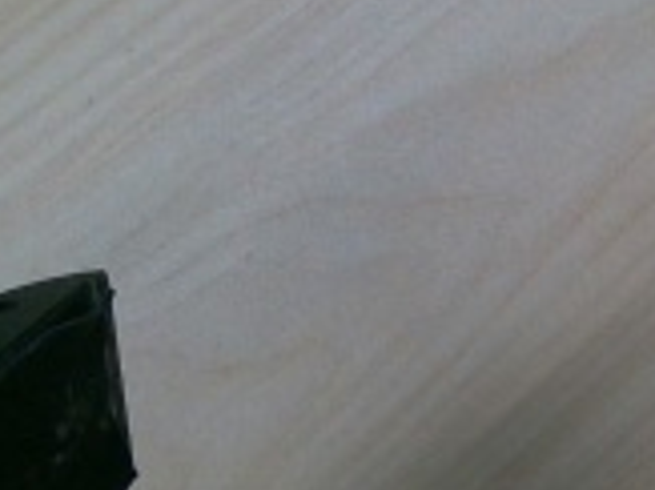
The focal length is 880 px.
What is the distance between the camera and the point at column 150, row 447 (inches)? about 6 inches
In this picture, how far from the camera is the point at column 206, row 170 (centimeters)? about 16 centimeters
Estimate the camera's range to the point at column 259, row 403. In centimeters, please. about 15 centimeters
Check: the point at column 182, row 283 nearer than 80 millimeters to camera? no
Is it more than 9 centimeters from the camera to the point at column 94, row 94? yes
